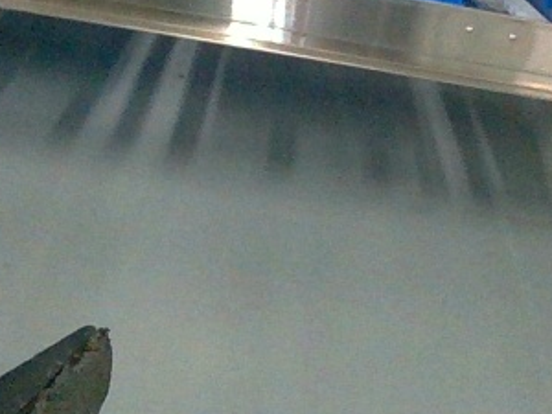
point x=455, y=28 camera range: 88 cm.
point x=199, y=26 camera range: 92 cm.
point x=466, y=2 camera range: 98 cm.
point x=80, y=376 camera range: 9 cm.
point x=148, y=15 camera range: 92 cm.
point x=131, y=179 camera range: 116 cm.
